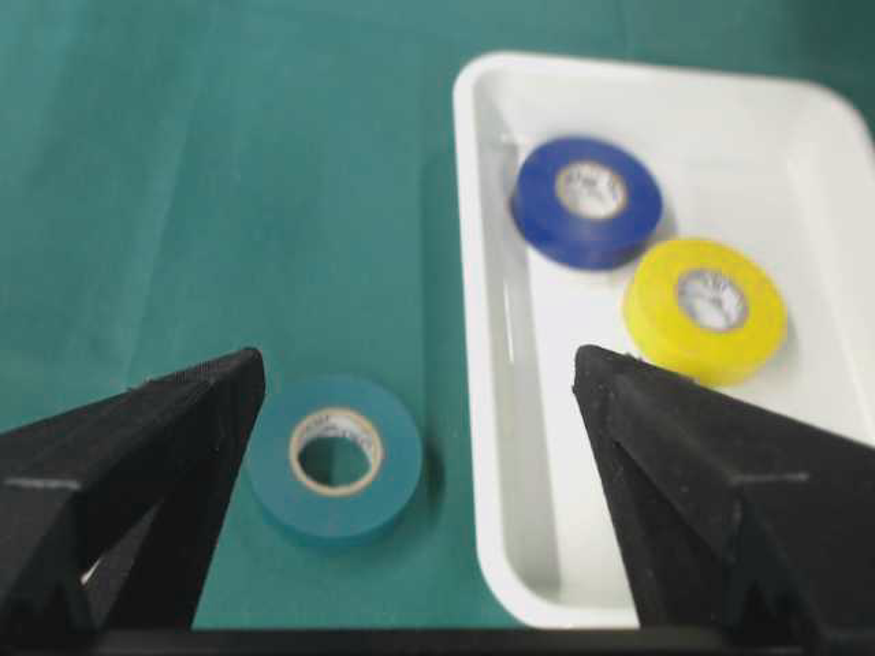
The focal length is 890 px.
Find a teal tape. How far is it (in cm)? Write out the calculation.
Location: (330, 406)
Endpoints: (295, 535), (371, 383)
Apparent size = sqrt((371 - 295)^2 + (535 - 383)^2) = 170 px
Real size: about 7.1 cm
Distance = focal length * real size / apparent size = 890 * 7.1 / 170 = 37.2 cm
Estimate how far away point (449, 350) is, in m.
0.406
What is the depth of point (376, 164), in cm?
45.7
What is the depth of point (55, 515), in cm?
8.6
